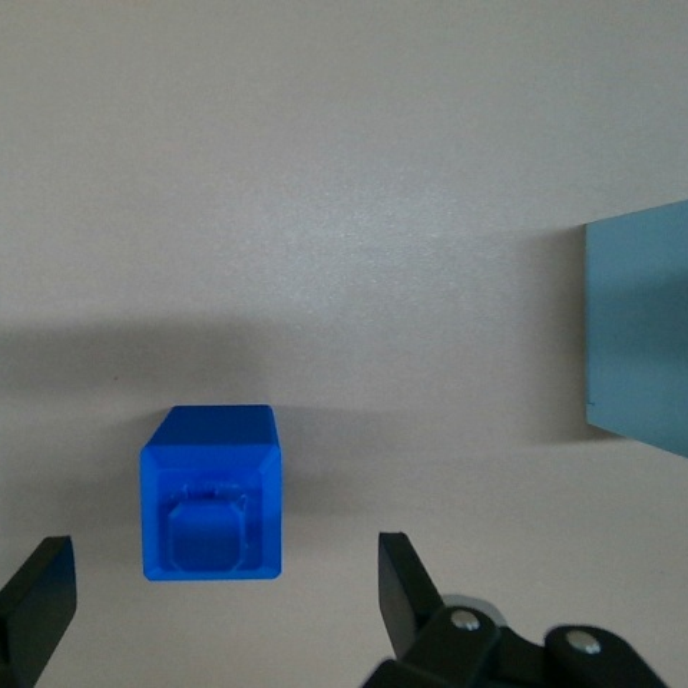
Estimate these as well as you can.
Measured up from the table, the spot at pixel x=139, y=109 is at zero centimetres.
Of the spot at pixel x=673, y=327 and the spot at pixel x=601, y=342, the spot at pixel x=673, y=327 is higher.
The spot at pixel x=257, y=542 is seven centimetres above the table.
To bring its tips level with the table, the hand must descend nine centimetres.
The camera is twenty-four centimetres above the table.
